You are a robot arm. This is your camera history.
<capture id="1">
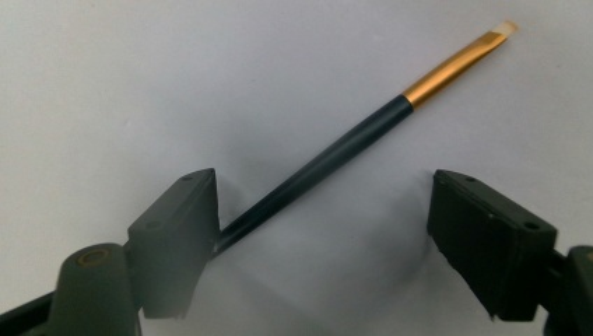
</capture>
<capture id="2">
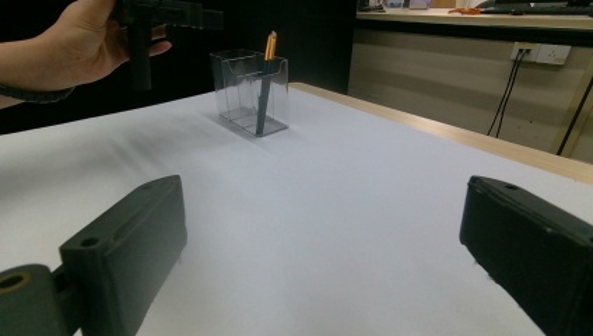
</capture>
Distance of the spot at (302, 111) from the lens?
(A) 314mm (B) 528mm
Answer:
B
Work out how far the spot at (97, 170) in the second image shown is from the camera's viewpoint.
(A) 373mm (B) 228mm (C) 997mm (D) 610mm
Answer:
A
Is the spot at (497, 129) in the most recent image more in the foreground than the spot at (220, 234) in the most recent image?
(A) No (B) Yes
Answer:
A
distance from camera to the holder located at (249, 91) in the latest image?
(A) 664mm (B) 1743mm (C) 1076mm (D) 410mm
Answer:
D
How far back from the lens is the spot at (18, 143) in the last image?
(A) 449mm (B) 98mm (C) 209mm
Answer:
A
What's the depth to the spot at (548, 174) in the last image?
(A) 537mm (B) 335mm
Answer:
B
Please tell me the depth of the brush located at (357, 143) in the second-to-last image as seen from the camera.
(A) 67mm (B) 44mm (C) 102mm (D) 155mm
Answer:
C
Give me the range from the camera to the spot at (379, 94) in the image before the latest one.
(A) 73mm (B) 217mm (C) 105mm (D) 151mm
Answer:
C
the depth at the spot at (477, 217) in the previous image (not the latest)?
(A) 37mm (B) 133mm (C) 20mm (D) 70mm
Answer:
D
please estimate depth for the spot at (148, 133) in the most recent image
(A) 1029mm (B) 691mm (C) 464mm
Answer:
C
